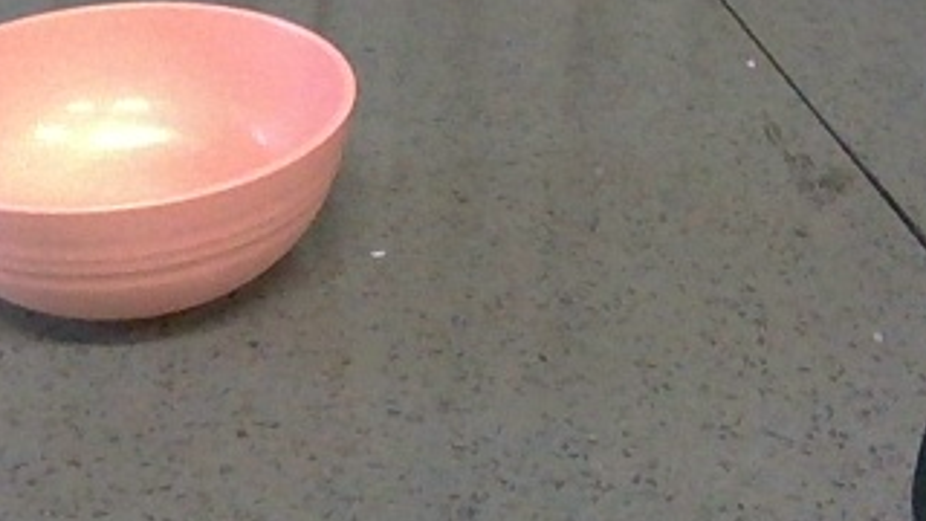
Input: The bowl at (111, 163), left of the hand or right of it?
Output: The bowl at (111, 163)? left.
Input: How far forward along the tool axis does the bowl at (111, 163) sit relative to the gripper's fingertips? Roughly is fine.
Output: 0.26 meters or so.
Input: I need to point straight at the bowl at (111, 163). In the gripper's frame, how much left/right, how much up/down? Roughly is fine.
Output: You'd move 0.08 meters left and 0.11 meters down.
